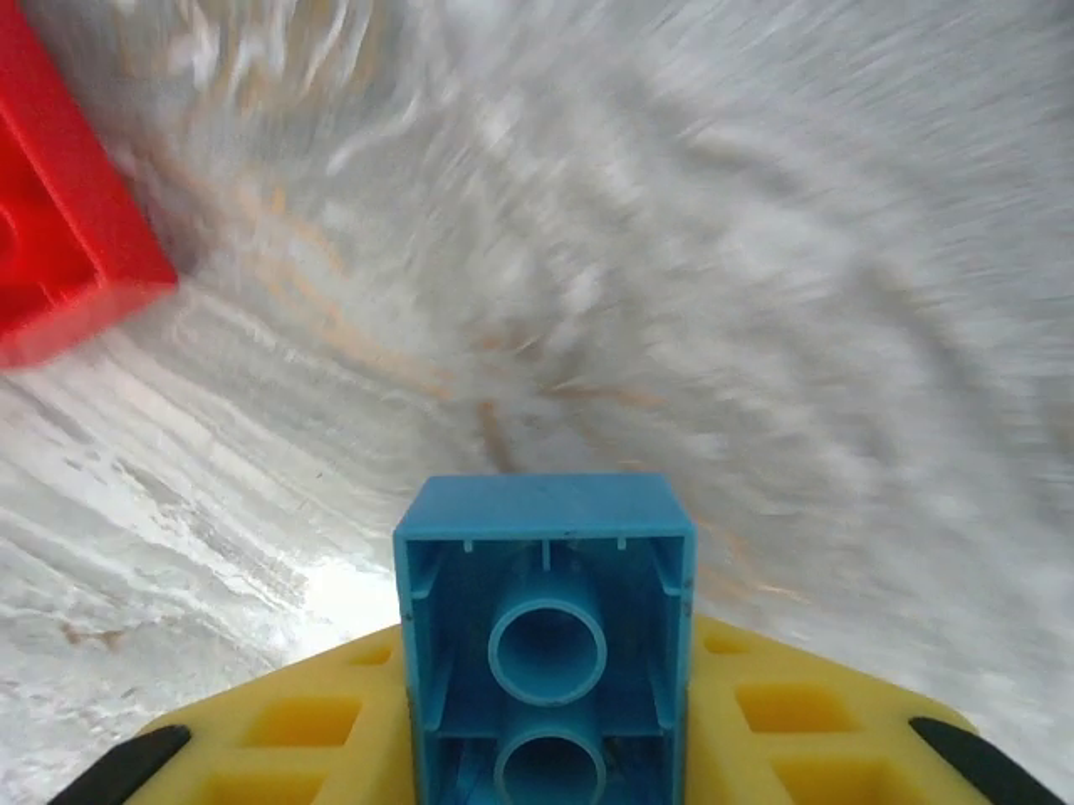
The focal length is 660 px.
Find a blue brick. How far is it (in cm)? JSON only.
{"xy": [546, 586], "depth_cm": 7.3}
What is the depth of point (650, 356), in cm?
11.8
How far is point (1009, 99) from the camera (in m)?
0.112
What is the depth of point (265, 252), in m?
0.117
